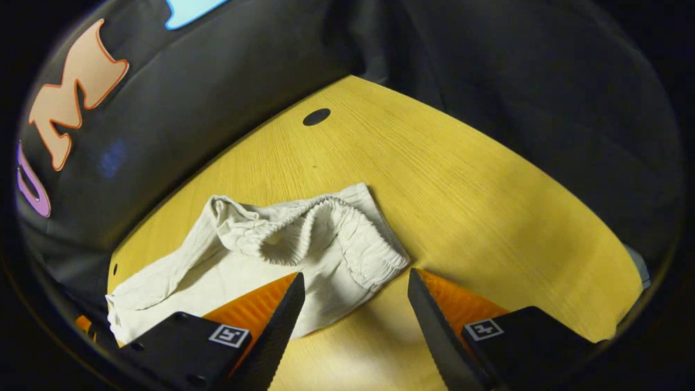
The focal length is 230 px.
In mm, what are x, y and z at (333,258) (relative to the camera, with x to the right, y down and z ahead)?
(-11, 58, 176)

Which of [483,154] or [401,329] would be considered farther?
[483,154]

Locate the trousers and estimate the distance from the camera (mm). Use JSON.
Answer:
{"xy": [239, 261], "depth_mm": 212}

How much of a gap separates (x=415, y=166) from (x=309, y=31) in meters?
0.35

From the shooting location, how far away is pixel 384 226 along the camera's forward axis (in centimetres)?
18.9

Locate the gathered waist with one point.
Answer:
(316, 226)

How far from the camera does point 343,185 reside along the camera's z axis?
0.25 metres

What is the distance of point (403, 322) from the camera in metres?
0.14

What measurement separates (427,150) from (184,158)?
0.45 meters

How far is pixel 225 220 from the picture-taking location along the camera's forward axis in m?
0.18

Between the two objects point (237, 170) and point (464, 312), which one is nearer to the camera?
point (464, 312)

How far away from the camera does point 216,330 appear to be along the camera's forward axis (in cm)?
6.2

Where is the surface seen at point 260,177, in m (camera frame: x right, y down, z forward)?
(-0.130, -0.029, 0.315)

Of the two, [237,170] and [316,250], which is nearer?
[316,250]

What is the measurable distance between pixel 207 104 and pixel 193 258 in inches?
11.94

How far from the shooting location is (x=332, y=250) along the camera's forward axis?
18.0 centimetres

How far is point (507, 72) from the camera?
0.30 meters

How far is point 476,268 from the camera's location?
148mm
